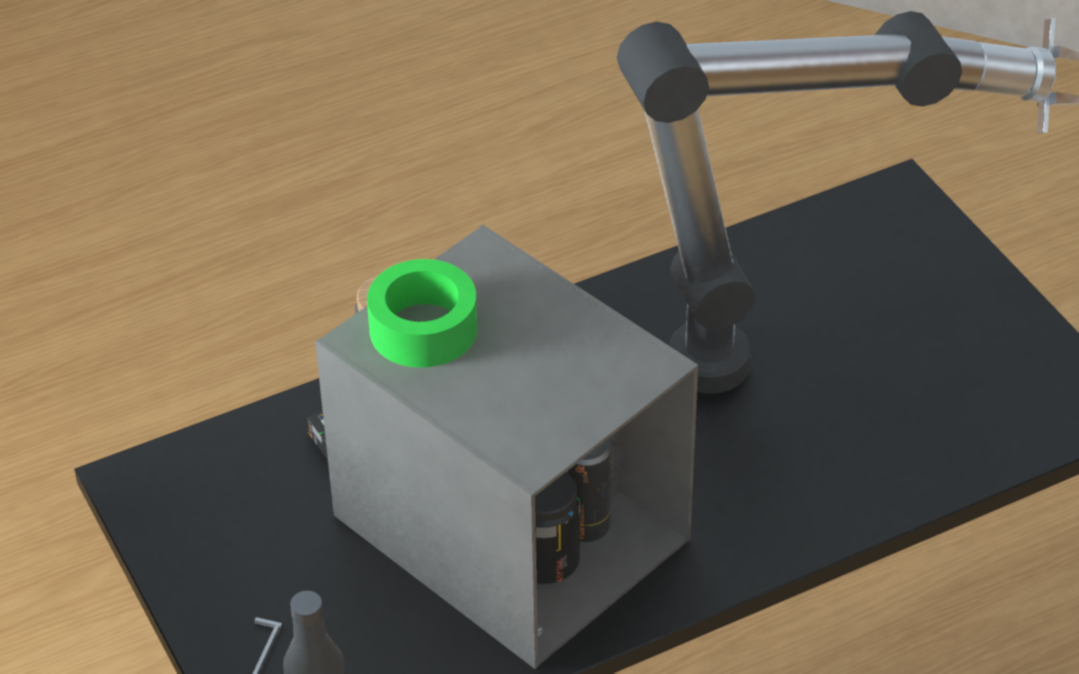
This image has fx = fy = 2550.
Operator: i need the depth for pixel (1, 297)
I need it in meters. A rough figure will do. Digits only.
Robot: 4.4
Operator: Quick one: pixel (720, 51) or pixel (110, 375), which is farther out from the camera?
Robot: pixel (110, 375)
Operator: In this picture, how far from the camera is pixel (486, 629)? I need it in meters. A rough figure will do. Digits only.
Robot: 2.7
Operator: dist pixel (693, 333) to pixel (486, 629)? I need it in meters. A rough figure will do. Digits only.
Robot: 0.4
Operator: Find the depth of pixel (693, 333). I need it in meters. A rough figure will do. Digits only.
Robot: 2.9
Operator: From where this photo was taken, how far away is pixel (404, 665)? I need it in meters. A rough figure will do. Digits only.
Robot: 2.7
